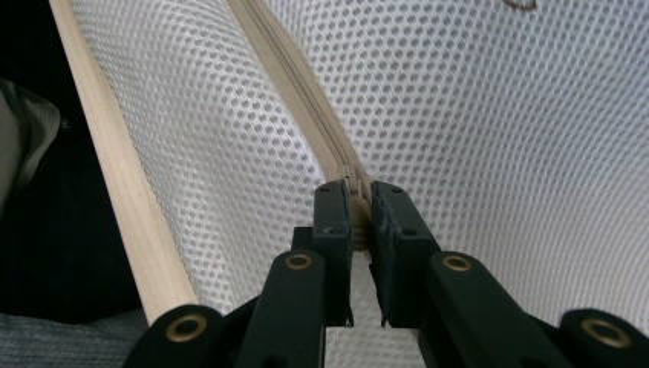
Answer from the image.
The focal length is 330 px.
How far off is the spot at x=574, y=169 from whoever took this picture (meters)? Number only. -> 0.143
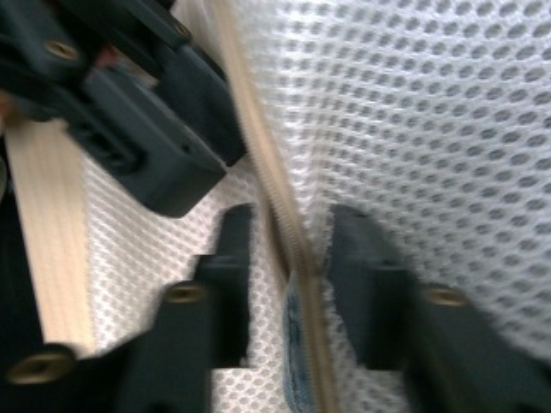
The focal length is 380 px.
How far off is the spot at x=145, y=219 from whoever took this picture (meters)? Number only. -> 0.152
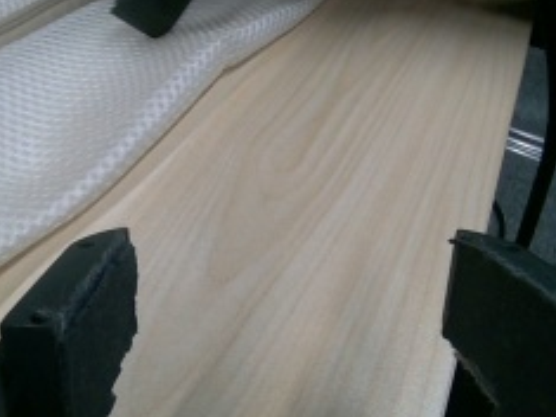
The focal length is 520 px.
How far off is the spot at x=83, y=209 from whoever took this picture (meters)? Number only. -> 0.163
